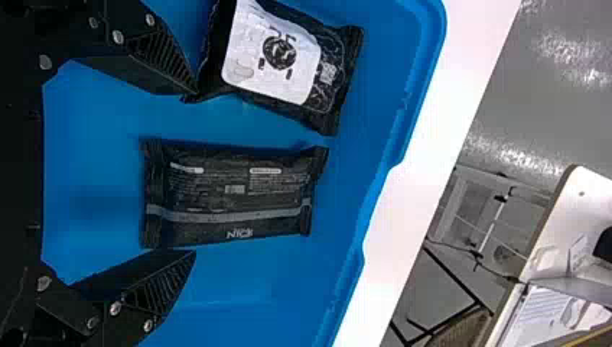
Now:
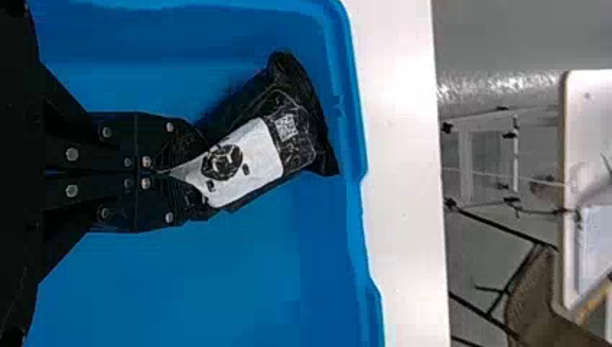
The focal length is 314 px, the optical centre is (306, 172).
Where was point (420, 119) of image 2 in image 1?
[446, 145]
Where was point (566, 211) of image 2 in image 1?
[518, 282]
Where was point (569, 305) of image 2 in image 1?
out of view
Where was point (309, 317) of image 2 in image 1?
[290, 262]
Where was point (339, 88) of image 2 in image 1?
[411, 88]
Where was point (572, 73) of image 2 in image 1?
[577, 168]
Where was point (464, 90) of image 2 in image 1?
[477, 143]
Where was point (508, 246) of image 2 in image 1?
[450, 294]
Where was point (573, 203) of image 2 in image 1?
[527, 277]
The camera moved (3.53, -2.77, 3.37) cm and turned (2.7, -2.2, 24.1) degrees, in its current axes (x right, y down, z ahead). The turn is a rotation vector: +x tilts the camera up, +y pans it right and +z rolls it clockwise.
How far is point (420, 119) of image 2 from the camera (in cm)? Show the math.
In image 1: (446, 145)
Lens distortion: small
Corrected for the turn = (446, 145) rotated by (-2.7, 2.2, -24.1) degrees = (439, 101)
Parallax in x = 439 - 420 = 19 px
Pixels from centre = 439 - 306 = 133 px
Depth = (focal length * move right - pixels from centre * move ahead) / parallax = (314 * 3.53 - 133 * 3.37) / 19 = (1108.42 - 448.21) / 19 = 660.21 / 19 = 34.7 cm
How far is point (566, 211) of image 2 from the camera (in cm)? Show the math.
In image 1: (518, 282)
Lens distortion: small
Corrected for the turn = (518, 282) rotated by (-2.7, 2.2, -24.1) degrees = (569, 198)
Parallax in y = 198 - 211 = -13 px
Pixels from centre = 198 - 172 = 26 px
Depth = (focal length * move down - pixels from centre * move ahead) / parallax = (314 * (-2.77) - 26 * 3.37) / (-13) = (-869.78 - 87.62) / (-13) = -957.4 / (-13) = 73.6 cm
